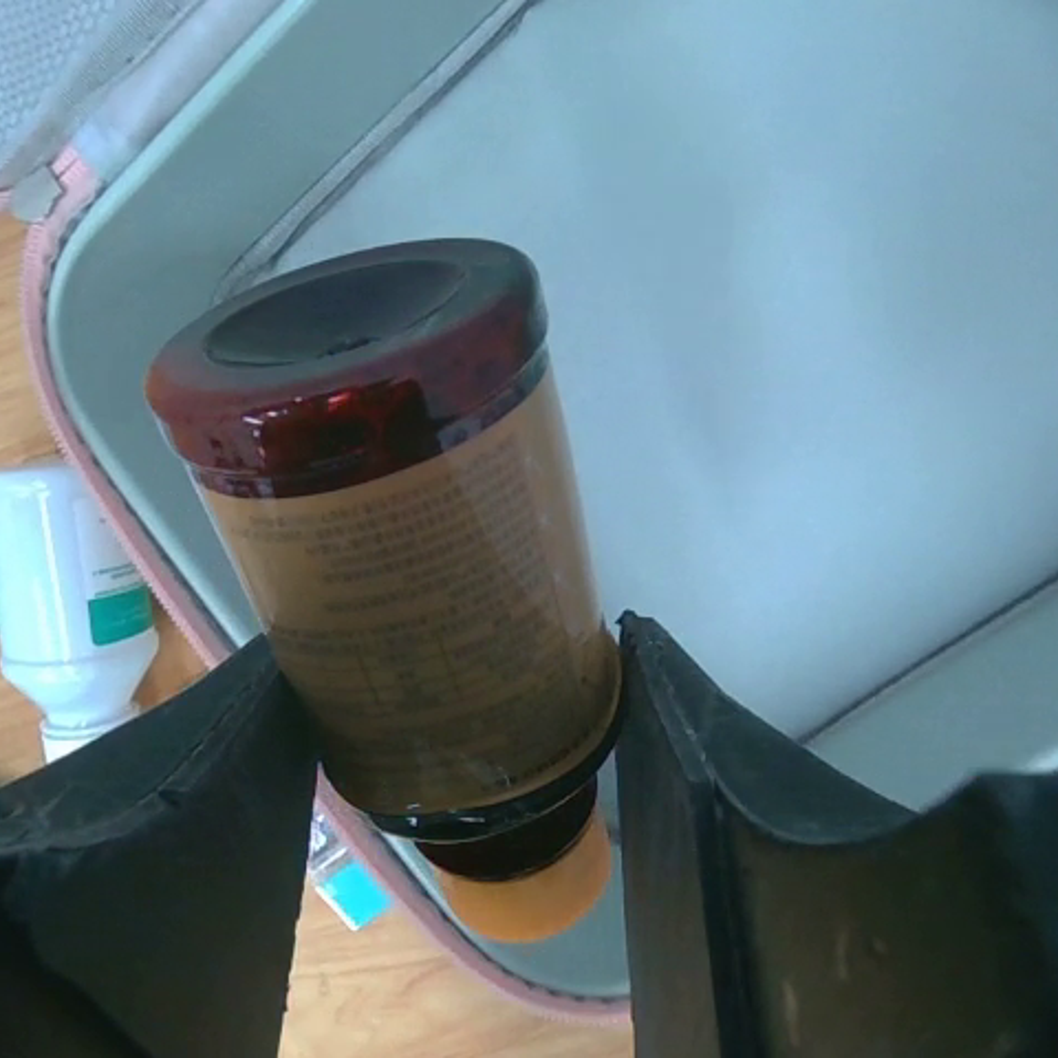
(1) Distance between the orange cap @ [521, 909] and the white bottle @ [80, 640] please
Solution: Around 18.8 centimeters
(2) Find the true width of the brown bottle @ [351, 395].
Solution: Around 4.0 centimeters
(3) So how long's the brown bottle @ [351, 395]?
Solution: Around 9.8 centimeters
(4) I want the one farther from the camera, the white bottle @ [80, 640] or the brown bottle @ [351, 395].
Solution: The white bottle
